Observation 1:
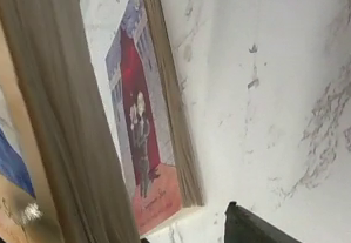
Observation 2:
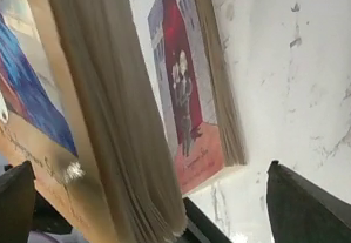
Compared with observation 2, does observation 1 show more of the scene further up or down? up
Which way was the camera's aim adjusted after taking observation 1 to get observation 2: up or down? down
